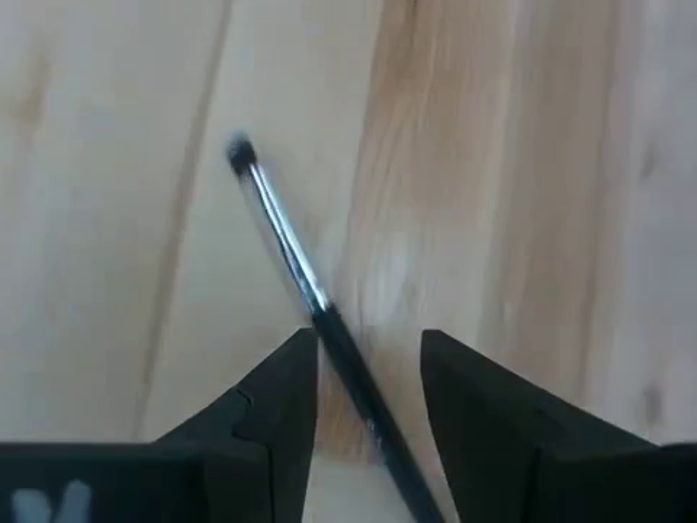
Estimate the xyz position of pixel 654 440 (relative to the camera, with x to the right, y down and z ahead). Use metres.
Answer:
(0.095, 0.056, 0.150)

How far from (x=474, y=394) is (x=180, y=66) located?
117mm

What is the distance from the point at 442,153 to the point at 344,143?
3.0 cm

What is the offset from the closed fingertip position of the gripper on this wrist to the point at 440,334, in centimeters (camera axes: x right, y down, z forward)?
(1.5, -0.3, -0.8)

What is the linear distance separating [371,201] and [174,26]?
76 mm

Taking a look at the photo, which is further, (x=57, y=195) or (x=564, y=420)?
(x=57, y=195)

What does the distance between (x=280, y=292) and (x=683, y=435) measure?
0.13 m

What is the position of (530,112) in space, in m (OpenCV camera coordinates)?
(0.058, -0.048, 0.153)

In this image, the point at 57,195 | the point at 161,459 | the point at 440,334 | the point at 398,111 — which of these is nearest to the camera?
the point at 161,459

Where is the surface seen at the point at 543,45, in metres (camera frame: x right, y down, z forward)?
(0.064, -0.071, 0.157)

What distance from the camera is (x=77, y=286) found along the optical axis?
0.398 feet

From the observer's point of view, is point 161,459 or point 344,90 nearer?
point 161,459

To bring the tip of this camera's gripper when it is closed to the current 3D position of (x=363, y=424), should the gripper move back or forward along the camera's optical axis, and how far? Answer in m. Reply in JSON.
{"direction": "forward", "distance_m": 0.023}

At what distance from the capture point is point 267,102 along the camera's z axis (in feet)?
0.45

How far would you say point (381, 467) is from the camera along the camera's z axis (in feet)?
0.43

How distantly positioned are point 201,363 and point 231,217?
0.135 feet

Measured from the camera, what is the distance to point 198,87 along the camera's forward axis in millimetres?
133

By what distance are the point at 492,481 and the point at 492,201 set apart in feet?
0.31

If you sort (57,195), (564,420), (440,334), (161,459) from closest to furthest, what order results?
1. (161,459)
2. (564,420)
3. (440,334)
4. (57,195)

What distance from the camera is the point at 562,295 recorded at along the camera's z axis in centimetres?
14.9

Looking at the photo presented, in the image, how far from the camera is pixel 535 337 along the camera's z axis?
146mm

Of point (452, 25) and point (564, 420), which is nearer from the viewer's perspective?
point (564, 420)

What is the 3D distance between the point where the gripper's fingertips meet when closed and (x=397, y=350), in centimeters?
3.0

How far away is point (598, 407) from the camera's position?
0.15 metres

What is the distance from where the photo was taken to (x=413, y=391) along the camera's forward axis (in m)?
0.14

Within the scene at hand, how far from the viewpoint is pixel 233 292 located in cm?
12.9

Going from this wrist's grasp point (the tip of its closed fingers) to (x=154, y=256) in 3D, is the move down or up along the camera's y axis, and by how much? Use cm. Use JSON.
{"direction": "up", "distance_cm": 2.0}
